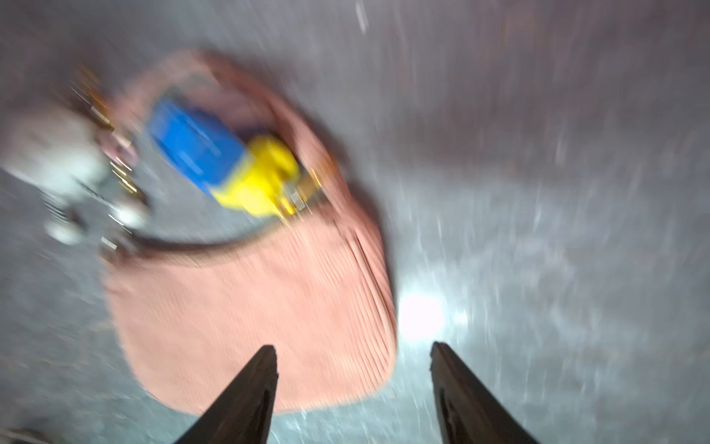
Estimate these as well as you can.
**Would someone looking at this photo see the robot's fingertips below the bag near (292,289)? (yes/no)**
yes

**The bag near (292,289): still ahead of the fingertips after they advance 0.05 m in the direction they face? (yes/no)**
yes

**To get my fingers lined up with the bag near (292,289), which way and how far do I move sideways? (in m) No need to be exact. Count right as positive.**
-0.05

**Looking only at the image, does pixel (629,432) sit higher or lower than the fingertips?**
lower

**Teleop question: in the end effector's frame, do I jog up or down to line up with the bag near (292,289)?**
down

